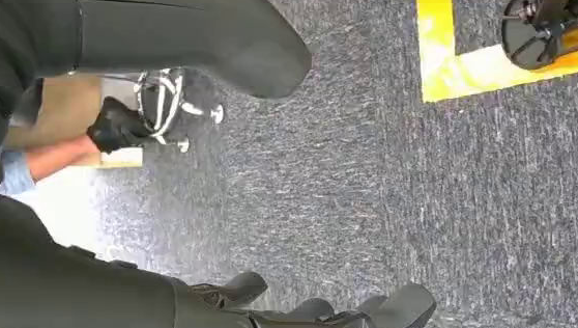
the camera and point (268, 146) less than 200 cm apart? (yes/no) yes
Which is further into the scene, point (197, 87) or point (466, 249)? point (197, 87)
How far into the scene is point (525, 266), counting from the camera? 56.3 cm
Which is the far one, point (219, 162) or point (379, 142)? point (219, 162)
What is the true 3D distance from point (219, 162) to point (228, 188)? 7.3 cm
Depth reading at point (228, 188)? 109.1 cm
